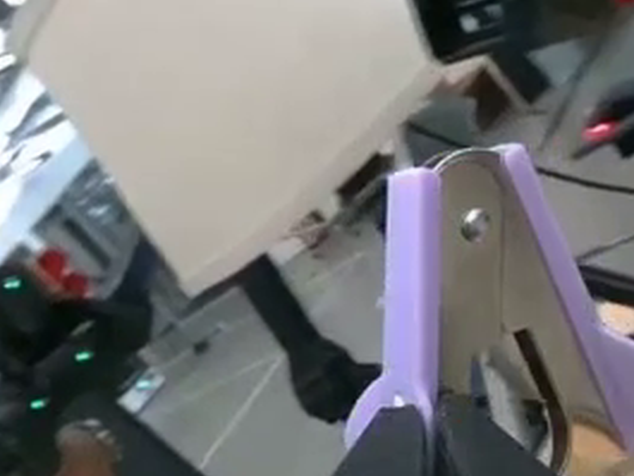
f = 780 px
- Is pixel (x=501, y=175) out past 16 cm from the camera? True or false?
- False.
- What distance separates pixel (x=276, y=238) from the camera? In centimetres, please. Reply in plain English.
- Looks like 46.2 cm.
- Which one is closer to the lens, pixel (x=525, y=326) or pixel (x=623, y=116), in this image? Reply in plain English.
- Going with pixel (x=525, y=326).
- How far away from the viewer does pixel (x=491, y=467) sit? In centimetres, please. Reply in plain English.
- Looks like 7.9 cm.
